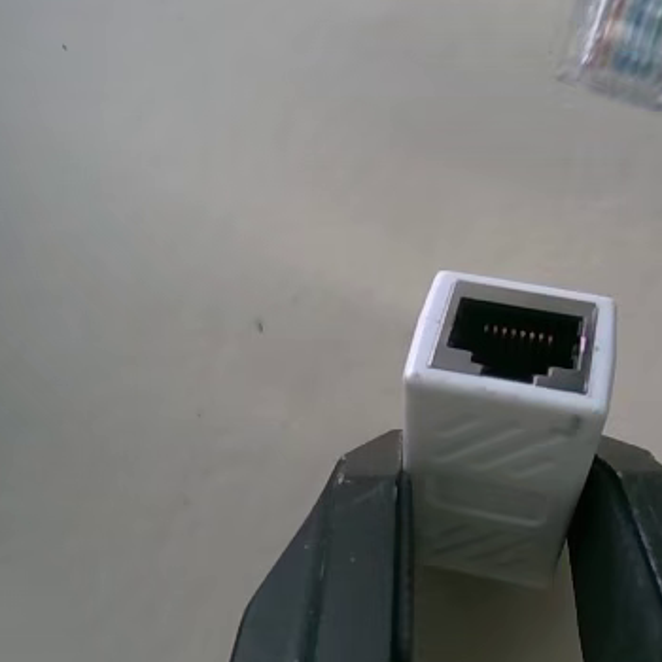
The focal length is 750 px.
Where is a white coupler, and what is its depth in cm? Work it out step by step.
Location: (504, 435)
Opposite edges: (406, 415), (597, 446)
Size in the image = sqrt((597 - 406)^2 + (446 - 415)^2) = 193 px
Real size: about 2.0 cm
Depth = focal length * real size / size in the image = 750 * 2.0 / 193 = 7.8 cm
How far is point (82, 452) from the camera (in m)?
0.10
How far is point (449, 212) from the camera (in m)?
0.13
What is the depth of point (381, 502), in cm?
7.7
